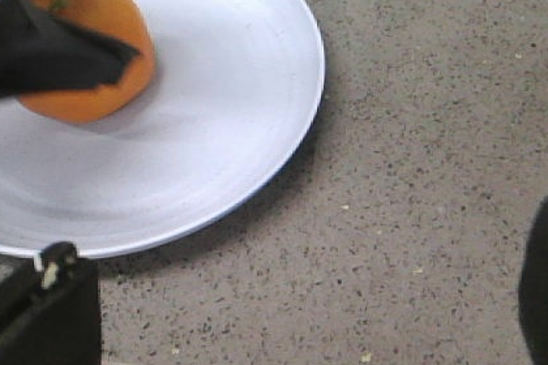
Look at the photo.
Prompt: Does the plate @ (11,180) lie on the left-hand or right-hand side of the gripper?
Response: Left

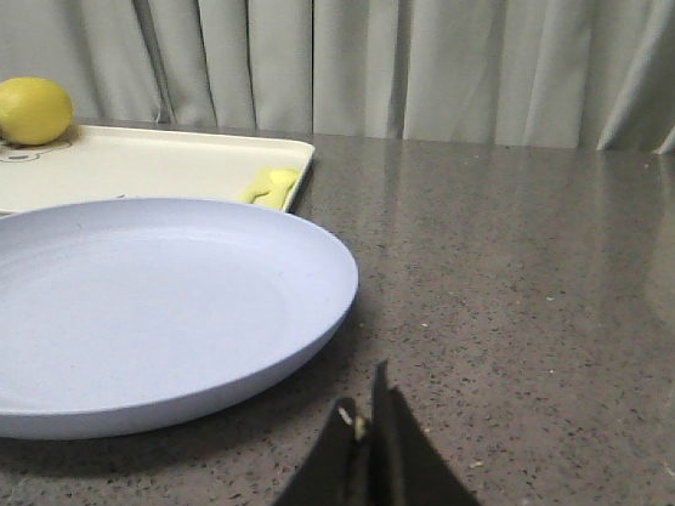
Prompt: Does the plate @ (131,314) lie on the left-hand or right-hand side of the gripper?
Response: Left

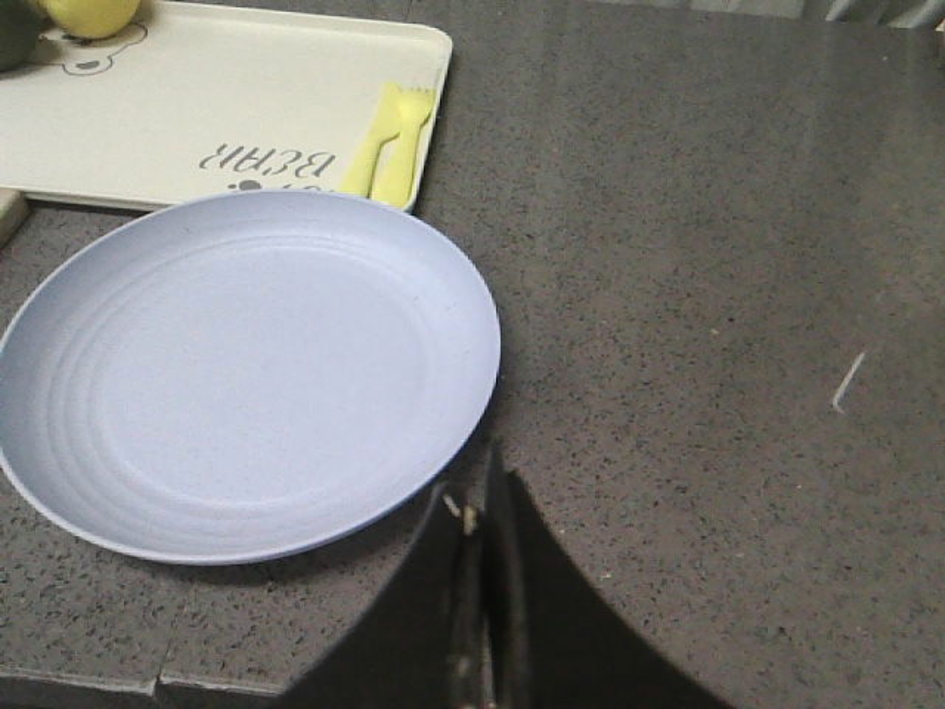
Prompt: Does the plate @ (254,368) lie on the left-hand or right-hand side of the gripper?
Response: Left

